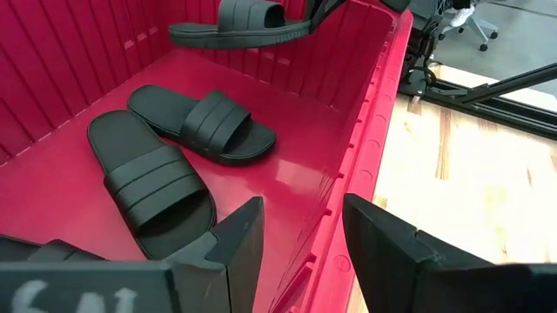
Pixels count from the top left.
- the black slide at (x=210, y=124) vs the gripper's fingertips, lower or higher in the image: higher
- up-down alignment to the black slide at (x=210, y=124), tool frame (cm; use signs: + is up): -3.5
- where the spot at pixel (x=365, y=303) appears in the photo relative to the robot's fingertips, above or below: below
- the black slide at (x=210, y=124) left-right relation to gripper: left
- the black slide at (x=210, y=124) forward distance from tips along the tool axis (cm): 29.4
